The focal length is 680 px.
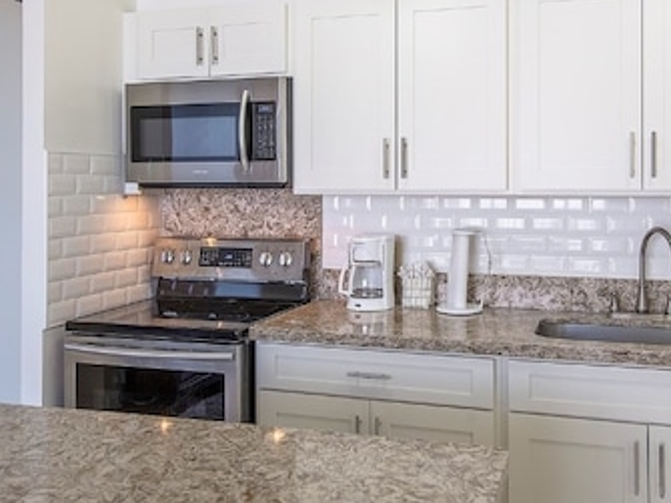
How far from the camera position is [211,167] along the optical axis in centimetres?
261

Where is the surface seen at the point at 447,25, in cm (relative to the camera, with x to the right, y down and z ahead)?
(39, -78, 226)

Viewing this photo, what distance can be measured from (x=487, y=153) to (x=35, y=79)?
1.62 metres

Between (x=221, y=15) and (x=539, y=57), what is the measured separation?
1215mm

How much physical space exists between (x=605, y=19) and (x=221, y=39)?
141 centimetres

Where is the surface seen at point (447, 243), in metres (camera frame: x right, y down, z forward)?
(0.45, -0.03, 2.62)

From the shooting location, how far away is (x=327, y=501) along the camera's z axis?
976 millimetres

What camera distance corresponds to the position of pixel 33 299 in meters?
2.56

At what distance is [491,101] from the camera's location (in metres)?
2.22

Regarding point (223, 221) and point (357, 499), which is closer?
point (357, 499)

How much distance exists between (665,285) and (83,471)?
197 centimetres

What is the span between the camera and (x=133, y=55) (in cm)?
277

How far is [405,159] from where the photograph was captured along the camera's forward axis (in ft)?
7.74

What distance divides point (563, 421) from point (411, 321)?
0.62 meters

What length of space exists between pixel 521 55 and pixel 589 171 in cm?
45

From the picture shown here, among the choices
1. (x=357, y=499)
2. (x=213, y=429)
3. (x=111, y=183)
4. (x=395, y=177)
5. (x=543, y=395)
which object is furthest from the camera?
(x=111, y=183)

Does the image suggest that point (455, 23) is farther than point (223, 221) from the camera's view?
No

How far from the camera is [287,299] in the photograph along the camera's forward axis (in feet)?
9.14

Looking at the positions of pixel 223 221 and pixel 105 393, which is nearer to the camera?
pixel 105 393

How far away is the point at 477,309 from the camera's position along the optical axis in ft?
7.99

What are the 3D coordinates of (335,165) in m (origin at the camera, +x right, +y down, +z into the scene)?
(0.01, -0.32, 2.46)

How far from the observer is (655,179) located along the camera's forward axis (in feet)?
6.70

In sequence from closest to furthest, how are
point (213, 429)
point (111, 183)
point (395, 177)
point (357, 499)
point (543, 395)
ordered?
1. point (357, 499)
2. point (213, 429)
3. point (543, 395)
4. point (395, 177)
5. point (111, 183)
